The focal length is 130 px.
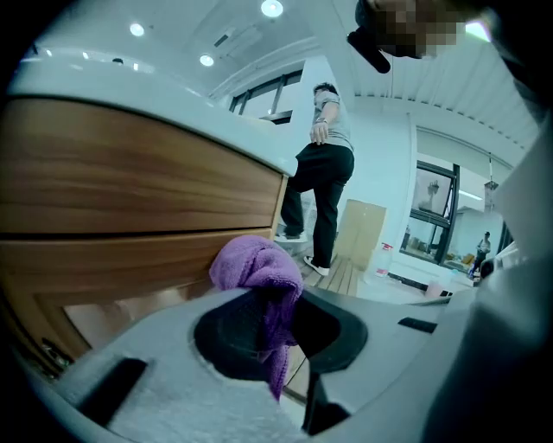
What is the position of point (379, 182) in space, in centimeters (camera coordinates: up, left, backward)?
(55.3, -160.2, -166.0)

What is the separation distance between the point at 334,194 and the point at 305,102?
2762 mm

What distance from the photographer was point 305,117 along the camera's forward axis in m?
2.332

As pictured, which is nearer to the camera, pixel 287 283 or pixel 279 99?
pixel 287 283

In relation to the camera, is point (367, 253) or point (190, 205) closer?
point (190, 205)

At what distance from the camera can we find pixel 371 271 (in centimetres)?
133.1

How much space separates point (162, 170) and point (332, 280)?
1377 millimetres

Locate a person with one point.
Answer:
(325, 163)

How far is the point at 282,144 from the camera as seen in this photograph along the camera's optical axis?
13.7 centimetres

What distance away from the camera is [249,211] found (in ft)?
0.451

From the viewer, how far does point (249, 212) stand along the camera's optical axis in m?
0.138

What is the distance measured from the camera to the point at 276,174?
0.156 m

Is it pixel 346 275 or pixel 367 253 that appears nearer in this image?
pixel 346 275

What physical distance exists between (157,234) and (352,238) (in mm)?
2224

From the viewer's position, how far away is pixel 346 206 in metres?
1.934

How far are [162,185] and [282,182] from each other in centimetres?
13.2

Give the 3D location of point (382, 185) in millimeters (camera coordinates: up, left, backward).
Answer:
(509, -1630, -1637)

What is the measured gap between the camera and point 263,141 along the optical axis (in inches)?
4.51
